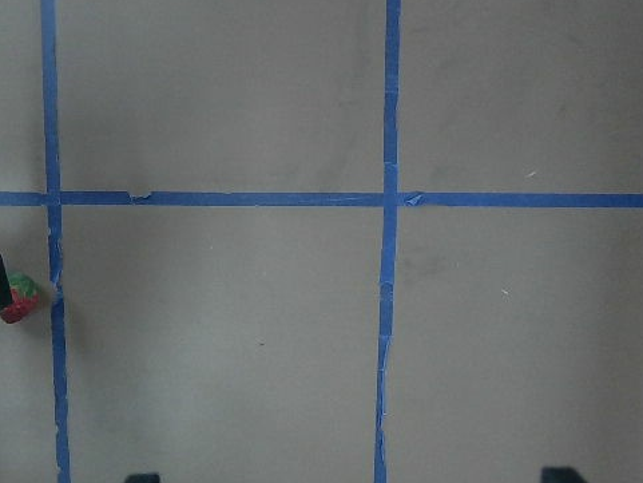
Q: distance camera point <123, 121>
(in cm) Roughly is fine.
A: 44cm.
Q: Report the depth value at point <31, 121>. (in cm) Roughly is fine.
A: 44cm.
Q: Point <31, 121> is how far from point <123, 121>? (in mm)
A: 65mm.
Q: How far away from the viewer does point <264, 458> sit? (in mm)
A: 474mm.
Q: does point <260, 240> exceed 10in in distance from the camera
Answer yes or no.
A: Yes.
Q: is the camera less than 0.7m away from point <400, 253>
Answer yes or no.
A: Yes.
